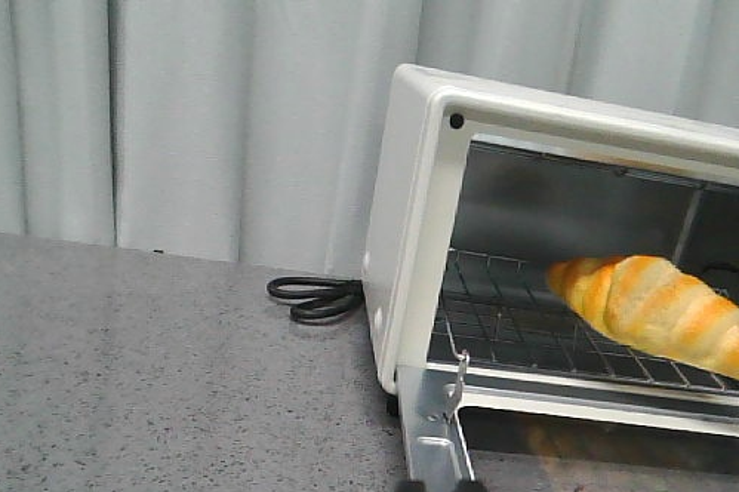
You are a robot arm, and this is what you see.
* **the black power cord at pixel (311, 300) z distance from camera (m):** 0.603
